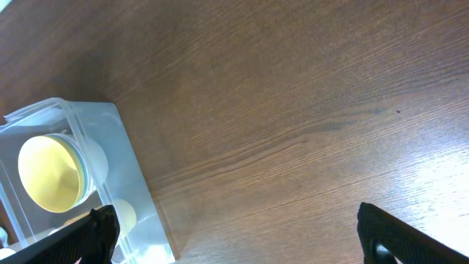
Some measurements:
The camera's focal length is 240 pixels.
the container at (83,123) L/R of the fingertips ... Left
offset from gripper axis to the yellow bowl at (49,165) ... 278 millimeters left, then 124 millimeters down
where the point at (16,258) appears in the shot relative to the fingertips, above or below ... Below
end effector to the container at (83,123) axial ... 210 millimeters
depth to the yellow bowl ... 355 millimeters
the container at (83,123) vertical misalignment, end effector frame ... 48 millimeters down
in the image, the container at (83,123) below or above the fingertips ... Above
